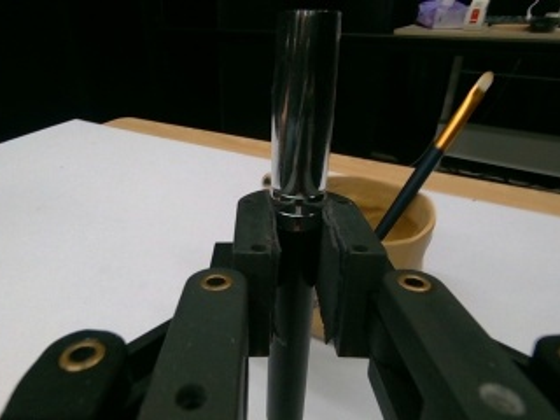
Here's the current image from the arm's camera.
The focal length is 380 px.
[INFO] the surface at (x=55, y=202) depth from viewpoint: 0.375m.
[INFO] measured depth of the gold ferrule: 0.203m.
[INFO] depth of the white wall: Not found.
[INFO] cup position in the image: (x=408, y=219)
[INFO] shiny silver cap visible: 1.
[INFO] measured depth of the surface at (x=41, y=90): 1.211m.
